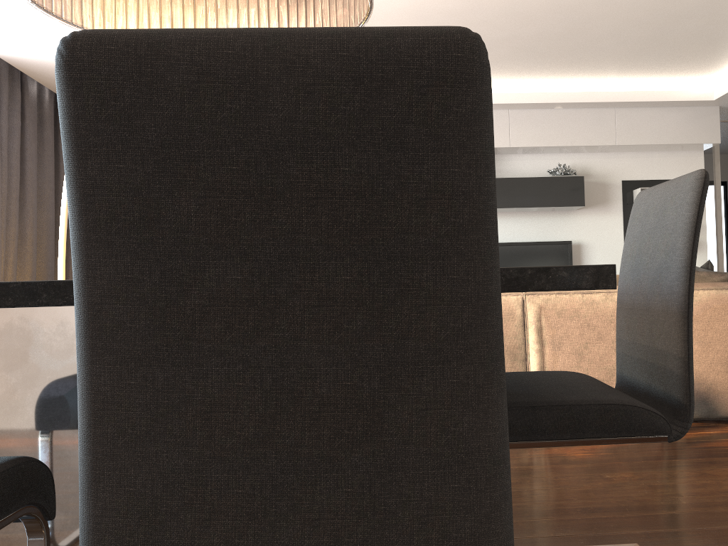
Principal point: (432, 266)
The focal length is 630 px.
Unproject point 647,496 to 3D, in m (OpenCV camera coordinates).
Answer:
(0.71, 0.76, 2.08)

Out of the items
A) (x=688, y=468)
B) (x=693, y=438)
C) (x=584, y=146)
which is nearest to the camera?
(x=688, y=468)

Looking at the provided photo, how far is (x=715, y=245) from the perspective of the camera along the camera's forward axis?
24.2ft

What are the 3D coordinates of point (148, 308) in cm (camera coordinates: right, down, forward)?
(-25, 4, 55)

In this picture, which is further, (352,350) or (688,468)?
(688,468)

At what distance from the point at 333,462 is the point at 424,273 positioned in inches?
7.5

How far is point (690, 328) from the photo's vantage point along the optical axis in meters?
1.30

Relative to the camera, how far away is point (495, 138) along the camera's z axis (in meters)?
6.57

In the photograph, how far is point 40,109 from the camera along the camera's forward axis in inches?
223

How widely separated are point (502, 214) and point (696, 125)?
7.40 feet

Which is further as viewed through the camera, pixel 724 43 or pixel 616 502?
pixel 724 43

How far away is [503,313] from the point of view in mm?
3135

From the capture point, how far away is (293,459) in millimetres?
566

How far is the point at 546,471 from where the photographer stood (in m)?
2.37

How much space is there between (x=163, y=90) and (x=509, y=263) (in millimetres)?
6372

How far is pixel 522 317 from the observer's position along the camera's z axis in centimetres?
313

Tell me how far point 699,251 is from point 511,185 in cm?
234

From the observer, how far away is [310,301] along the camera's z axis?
1.83 feet

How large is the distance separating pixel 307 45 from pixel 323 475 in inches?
14.9

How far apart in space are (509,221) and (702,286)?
3.95 m

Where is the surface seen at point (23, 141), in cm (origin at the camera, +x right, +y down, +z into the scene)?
(-349, -107, 534)

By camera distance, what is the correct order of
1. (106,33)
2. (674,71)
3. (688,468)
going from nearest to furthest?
(106,33) < (688,468) < (674,71)

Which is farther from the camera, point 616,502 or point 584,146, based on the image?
point 584,146
